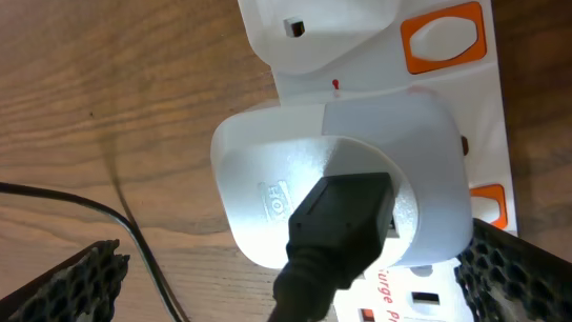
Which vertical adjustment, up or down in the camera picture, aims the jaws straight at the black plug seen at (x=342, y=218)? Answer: up
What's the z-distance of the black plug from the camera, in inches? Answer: 2.3
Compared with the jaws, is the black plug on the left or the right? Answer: right
